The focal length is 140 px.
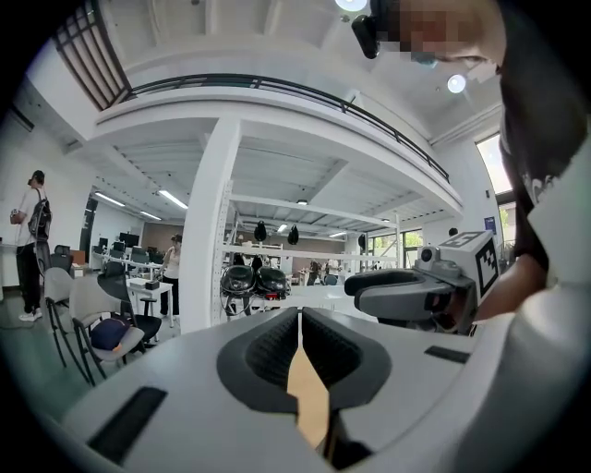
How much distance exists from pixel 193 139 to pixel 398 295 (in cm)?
251.5

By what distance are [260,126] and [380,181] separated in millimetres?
2285

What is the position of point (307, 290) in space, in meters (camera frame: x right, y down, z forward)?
(0.119, 0.620, 1.551)

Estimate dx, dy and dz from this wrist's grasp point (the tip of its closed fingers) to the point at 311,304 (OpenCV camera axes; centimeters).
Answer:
(13.0, 57.1, 110.4)

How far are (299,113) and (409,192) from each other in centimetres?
280.7

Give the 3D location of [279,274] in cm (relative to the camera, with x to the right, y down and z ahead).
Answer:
(-16.7, 36.4, 130.7)

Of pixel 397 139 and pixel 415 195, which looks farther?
pixel 415 195

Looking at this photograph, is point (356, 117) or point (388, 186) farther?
point (388, 186)

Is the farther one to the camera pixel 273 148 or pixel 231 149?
pixel 273 148

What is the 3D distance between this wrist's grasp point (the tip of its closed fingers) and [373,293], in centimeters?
7.6

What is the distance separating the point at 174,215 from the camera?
4220 millimetres

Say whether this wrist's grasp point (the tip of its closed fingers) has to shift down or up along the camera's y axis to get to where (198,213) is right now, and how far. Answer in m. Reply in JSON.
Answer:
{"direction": "up", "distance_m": 0.224}

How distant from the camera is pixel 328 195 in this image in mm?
3121

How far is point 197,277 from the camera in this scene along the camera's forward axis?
0.851 meters

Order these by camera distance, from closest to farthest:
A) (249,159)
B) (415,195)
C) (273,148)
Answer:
1. (273,148)
2. (249,159)
3. (415,195)

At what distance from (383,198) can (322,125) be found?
8.030 feet

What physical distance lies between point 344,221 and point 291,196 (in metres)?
1.971

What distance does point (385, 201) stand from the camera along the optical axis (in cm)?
311.9

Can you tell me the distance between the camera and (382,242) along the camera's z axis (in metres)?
5.361

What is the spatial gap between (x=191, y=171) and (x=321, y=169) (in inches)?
97.43

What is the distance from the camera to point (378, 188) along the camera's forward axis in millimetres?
2601

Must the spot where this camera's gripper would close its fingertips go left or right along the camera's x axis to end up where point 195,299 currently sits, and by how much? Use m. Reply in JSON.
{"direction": "left", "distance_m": 0.739}

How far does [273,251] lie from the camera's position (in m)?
1.137

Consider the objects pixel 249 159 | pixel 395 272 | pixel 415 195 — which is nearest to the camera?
pixel 395 272

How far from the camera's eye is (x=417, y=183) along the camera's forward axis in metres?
1.768

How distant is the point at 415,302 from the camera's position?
0.107 m

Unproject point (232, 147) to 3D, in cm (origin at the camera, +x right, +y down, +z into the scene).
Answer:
(-57.5, -80.3, 105.6)
